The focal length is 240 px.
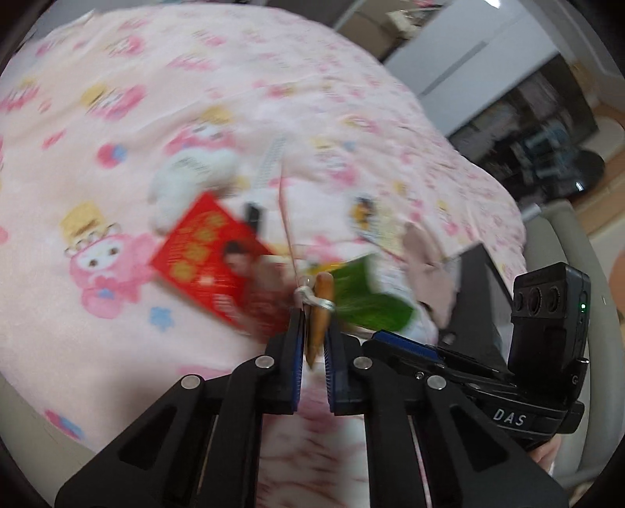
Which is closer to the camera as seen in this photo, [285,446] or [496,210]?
[285,446]

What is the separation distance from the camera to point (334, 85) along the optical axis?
49.6cm

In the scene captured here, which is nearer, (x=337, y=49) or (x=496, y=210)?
(x=337, y=49)

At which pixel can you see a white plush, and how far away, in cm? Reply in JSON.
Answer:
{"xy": [188, 180], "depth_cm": 16.2}

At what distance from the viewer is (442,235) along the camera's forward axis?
461 mm

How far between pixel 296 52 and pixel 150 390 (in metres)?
0.75

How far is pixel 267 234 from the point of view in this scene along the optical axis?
0.23 m

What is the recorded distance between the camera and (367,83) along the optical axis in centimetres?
65.0

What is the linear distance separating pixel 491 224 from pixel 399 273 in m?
0.78

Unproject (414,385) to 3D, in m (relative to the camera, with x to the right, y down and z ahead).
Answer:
(0.034, 0.042, 0.064)

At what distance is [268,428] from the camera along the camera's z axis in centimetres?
15.2

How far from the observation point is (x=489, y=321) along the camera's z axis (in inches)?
9.84

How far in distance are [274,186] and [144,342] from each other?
201 mm

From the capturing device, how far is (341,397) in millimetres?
63

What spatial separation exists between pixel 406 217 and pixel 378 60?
1774mm

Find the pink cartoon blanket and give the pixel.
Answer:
[98,156]

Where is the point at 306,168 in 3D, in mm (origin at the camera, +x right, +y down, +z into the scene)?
(-6, -109, 289)

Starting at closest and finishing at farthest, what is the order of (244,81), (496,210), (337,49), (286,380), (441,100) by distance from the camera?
(286,380) < (244,81) < (337,49) < (496,210) < (441,100)

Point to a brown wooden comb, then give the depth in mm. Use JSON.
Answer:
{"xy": [321, 313], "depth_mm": 109}

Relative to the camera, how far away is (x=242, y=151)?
23.4 cm

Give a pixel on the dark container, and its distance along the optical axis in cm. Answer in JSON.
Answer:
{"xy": [473, 297], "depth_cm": 30.8}
